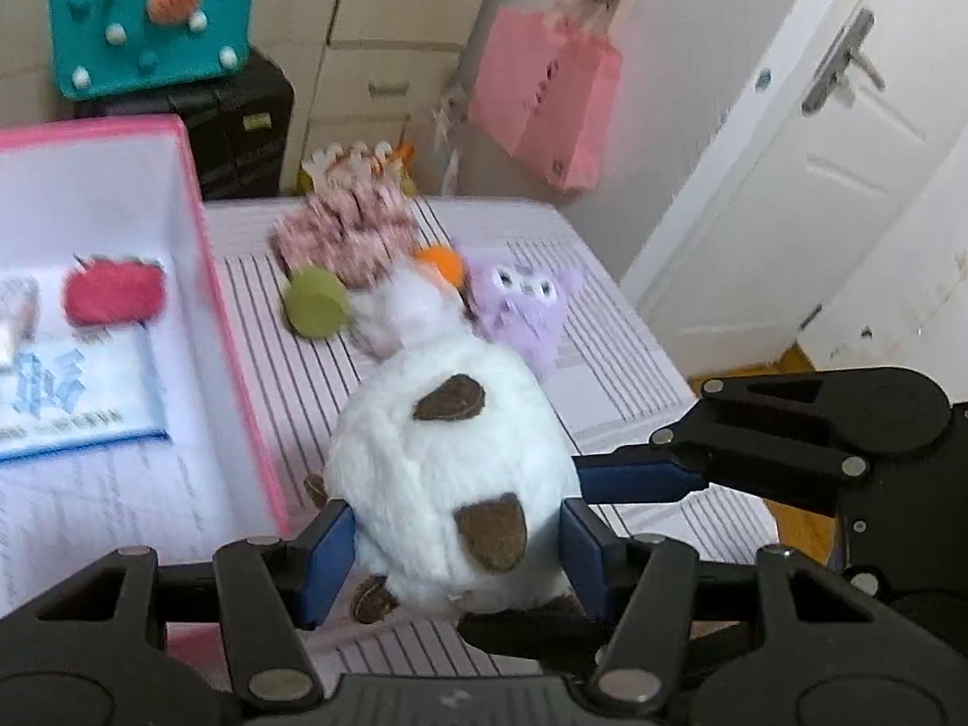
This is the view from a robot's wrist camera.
### In which direction, rightward or leftward from the camera, would a sideways sweep of the white puff seen at (400, 313) bring it into contact with the tissue pack seen at (60, 408)?
[a] rightward
[b] leftward
b

### Where should a robot be, left or right of the green cylinder seen at (316, 304), to pull it away from the side edge of the picture it's nearest?
[a] left
[b] right
b

### In an unaltered print of this photo, which half, left or right, should you tell a friend to check for the green cylinder seen at (316, 304)?
[a] left
[b] right
a

### Of the two sideways gaps around the white door seen at (845, 146), is the gap to the left border the larger one?
[a] yes
[b] no
a

### In pixel coordinates where y counts downward from the top row, which of the white door seen at (845, 146) or the tissue pack seen at (60, 408) has the larger y value?
[a] the tissue pack
[b] the white door
a

